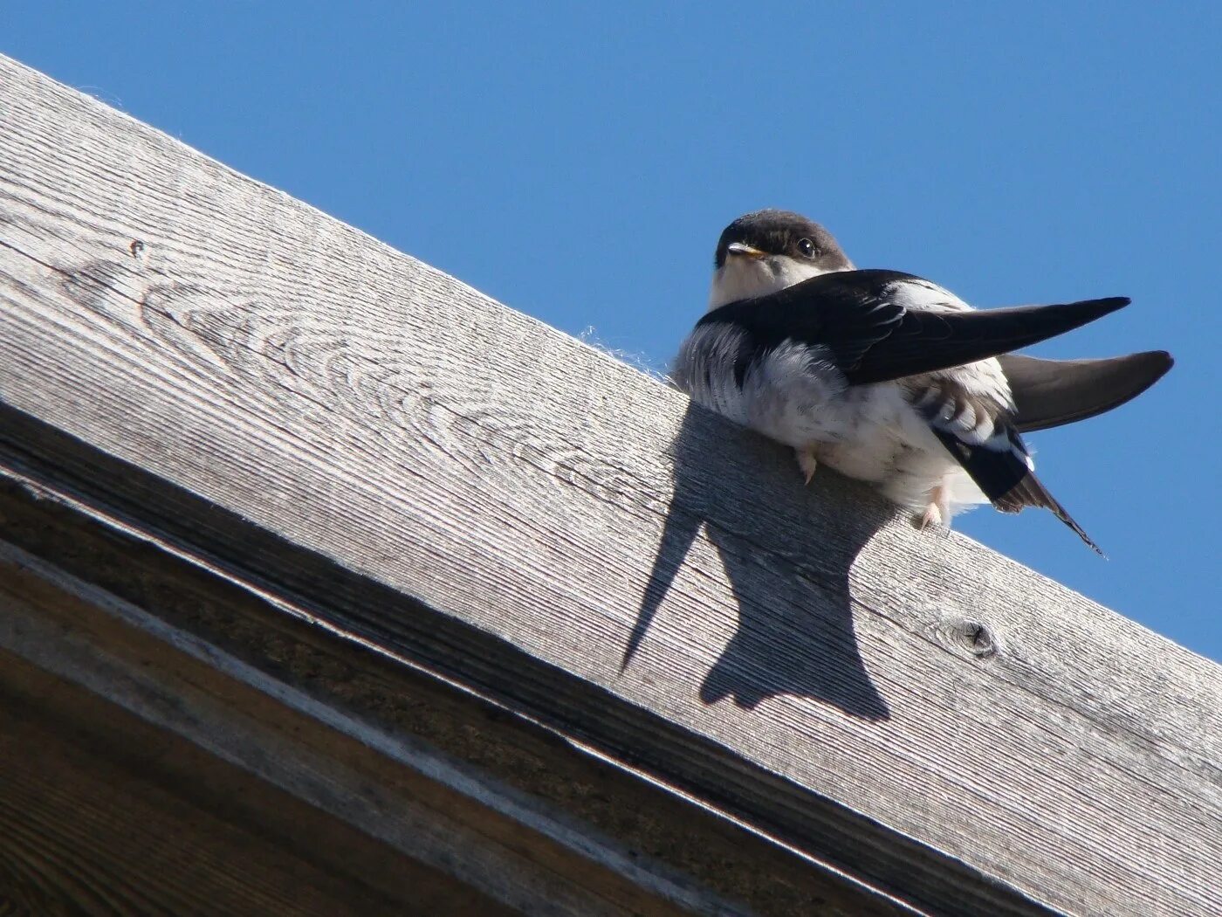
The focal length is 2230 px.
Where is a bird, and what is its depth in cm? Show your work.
Pixel: (891, 370)
Endpoints: (704, 315), (1140, 393)
Span in pixels = sqrt((1140 - 704)^2 + (393 - 315)^2) = 443 px
True span: about 10.5 cm
Distance from the camera = focal length * true span / span in pixels = 2230 * 10.5 / 443 = 52.9 cm
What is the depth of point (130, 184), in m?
0.379
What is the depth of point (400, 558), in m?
0.339
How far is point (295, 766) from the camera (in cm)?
32.9
